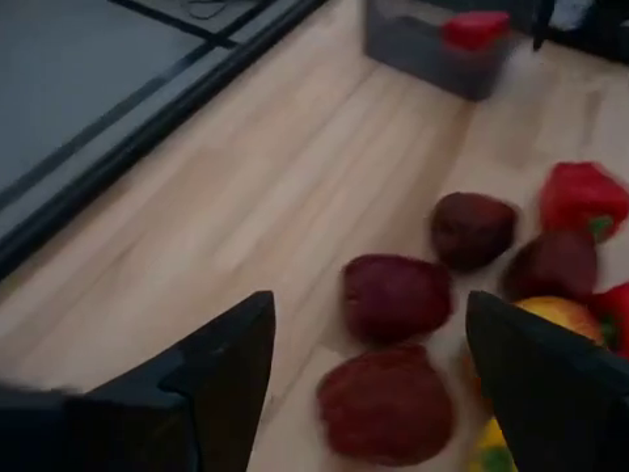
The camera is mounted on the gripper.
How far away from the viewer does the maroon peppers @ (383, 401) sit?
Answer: roughly 9.3 in
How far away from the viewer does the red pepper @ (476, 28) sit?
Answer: roughly 17.0 in
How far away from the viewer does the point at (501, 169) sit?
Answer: roughly 17.0 in
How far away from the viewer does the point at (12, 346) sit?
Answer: roughly 12.9 in
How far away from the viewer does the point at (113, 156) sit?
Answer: roughly 16.5 in
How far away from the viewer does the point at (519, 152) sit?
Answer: roughly 17.6 in
